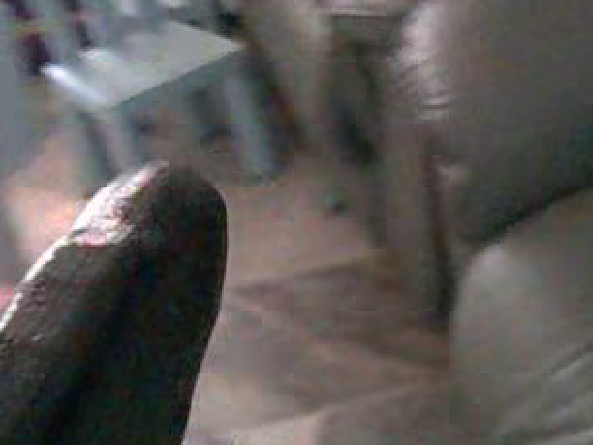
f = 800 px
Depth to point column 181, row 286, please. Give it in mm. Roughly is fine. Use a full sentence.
The depth of point column 181, row 286 is 88 mm.

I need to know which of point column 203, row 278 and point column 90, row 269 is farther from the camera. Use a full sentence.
Comparing how far point column 203, row 278 and point column 90, row 269 are from the camera, the farther is point column 203, row 278.

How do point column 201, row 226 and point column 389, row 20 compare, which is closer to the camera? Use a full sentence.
Of point column 201, row 226 and point column 389, row 20, the shallower in depth is point column 201, row 226.

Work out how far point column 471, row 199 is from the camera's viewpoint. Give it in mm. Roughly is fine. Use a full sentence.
Seen from the camera, point column 471, row 199 lies at a depth of 666 mm.

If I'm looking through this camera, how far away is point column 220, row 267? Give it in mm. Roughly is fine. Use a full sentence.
As far as I can tell, point column 220, row 267 is 106 mm from the camera.

